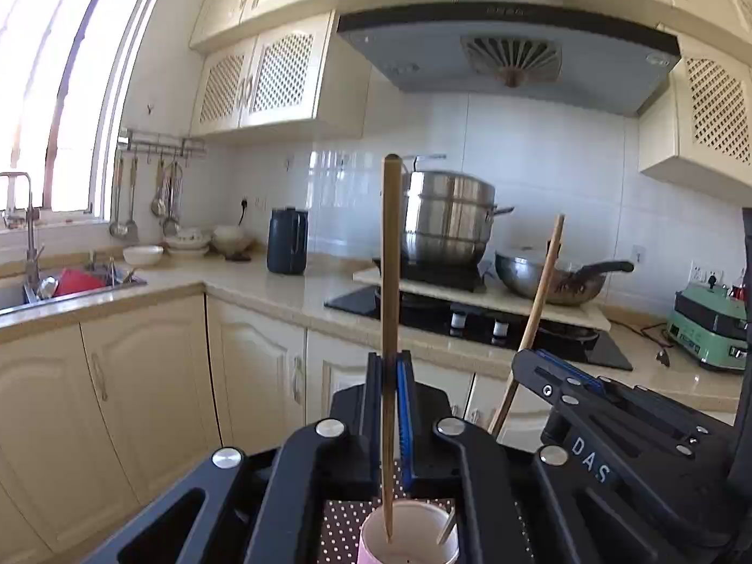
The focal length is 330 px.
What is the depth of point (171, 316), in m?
0.815
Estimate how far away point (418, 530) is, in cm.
22.6
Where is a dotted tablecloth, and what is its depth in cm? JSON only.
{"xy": [336, 538], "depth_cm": 28.4}
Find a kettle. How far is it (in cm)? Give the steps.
Position in the image: (288, 241)
Endpoints: (267, 240), (307, 241)
Size in the image = sqrt((307 - 267)**2 + (241 - 240)**2) = 40 px
Physical size ~ 14.1 cm
Distance = focal length * physical size / size in the image = 330 * 14.1 / 40 = 116.3 cm
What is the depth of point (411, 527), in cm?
22.9
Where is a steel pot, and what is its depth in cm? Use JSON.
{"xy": [447, 225], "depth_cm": 81.8}
